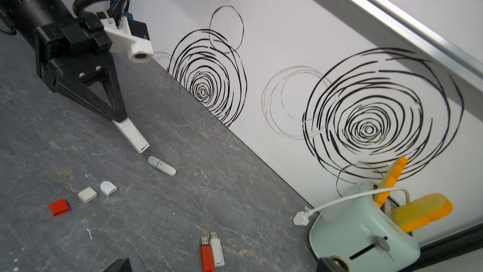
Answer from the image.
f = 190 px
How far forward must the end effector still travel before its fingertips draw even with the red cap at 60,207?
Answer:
Still 138 mm.
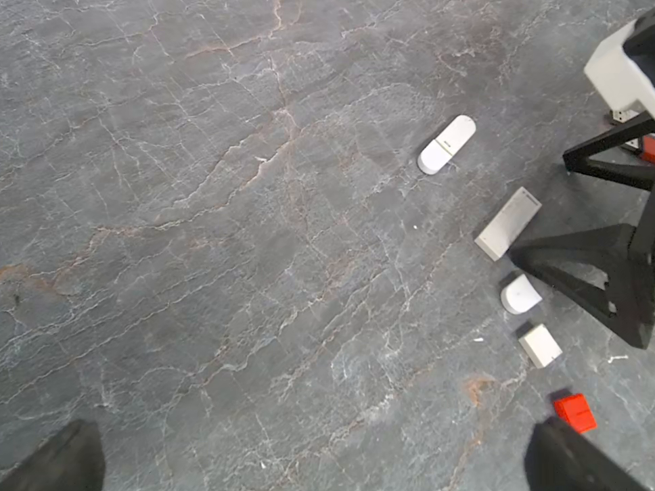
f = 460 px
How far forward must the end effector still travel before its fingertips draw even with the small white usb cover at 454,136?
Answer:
Still 242 mm.
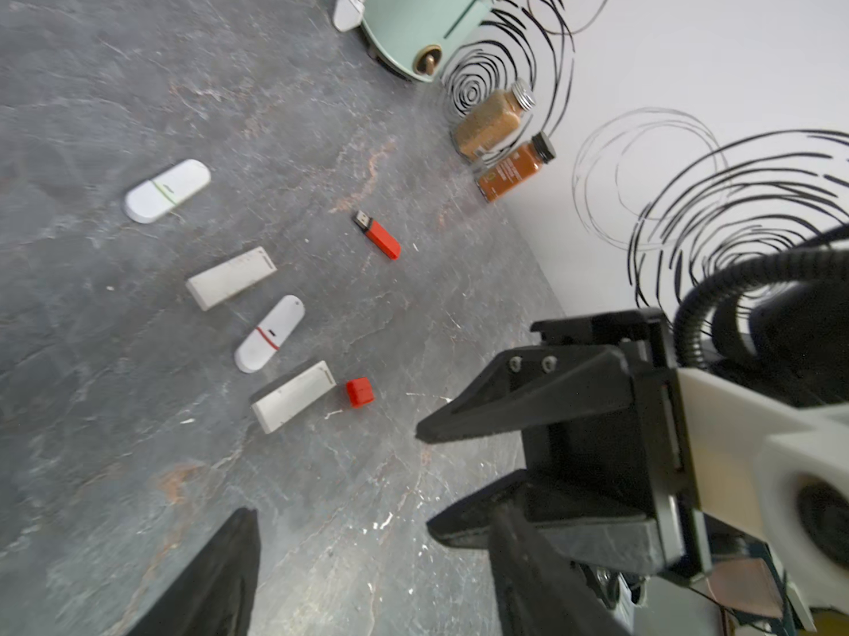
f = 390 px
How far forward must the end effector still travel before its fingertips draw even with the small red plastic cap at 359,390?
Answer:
Still 151 mm.
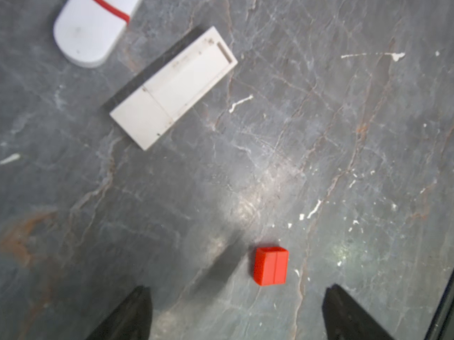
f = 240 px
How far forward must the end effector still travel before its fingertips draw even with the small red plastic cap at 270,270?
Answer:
Still 22 mm.
